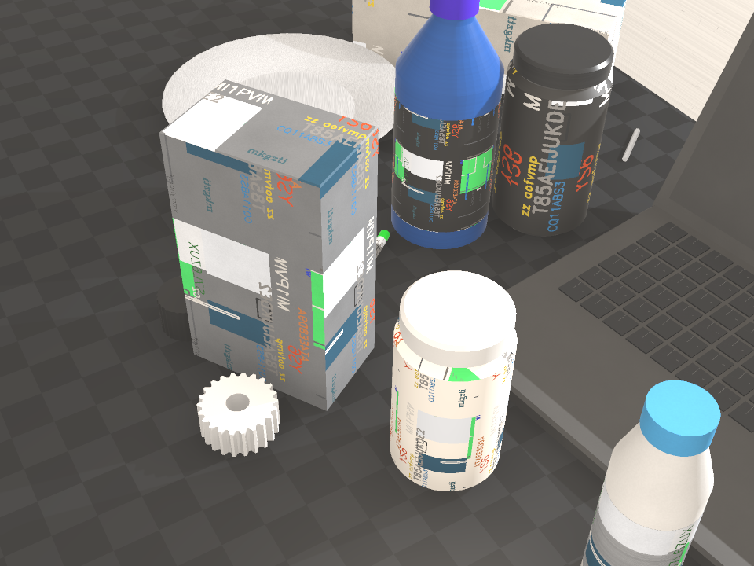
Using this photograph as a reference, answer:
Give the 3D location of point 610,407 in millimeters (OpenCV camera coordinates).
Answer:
(133, 71, 571)

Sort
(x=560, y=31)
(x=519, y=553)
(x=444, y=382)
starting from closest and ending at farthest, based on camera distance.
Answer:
(x=444, y=382) → (x=519, y=553) → (x=560, y=31)

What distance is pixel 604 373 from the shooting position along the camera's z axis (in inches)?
23.24

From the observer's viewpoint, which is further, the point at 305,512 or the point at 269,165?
the point at 305,512

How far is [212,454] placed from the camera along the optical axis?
0.557 metres

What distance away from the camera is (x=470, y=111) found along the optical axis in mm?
617

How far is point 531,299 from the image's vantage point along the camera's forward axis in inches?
25.04

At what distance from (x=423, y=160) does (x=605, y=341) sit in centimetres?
16.2

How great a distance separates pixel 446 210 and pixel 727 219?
7.46 inches

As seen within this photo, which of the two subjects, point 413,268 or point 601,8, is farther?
point 601,8

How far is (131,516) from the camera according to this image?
527 millimetres

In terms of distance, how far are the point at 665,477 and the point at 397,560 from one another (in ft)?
0.514

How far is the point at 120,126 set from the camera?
2.607 feet

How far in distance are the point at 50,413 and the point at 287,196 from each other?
0.680 ft

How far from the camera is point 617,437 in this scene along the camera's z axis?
55.5 centimetres

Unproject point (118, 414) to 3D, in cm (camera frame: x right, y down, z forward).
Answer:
(-14.9, 7.6, 57.7)

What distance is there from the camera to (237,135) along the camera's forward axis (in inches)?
19.73
